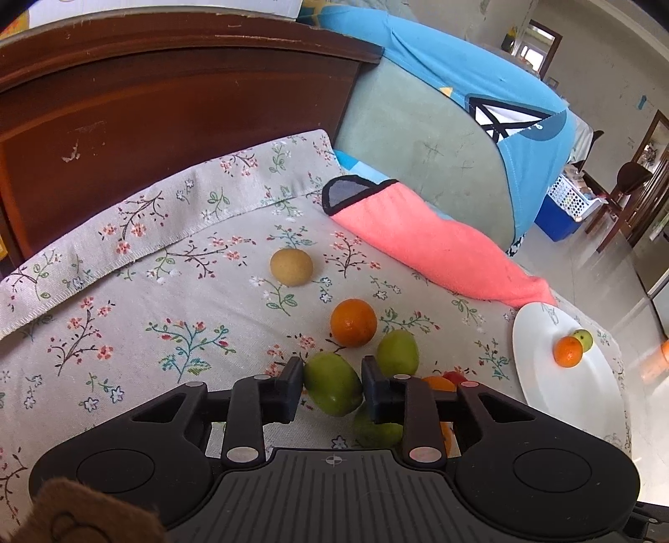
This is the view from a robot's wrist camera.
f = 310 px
Query: I need the width of the brown fruit located at (292, 267).
Result: approx. 3.2cm
Query: Camera-to-plate range?
Result: approx. 22.6cm
Query: What's the depth of the green fruit located at (333, 391) in this frame?
Result: approx. 13.4cm
Query: What is the true 3D distance from the dark wooden headboard located at (167, 105) to the brown fruit located at (292, 267)?
Result: approx. 16.7cm
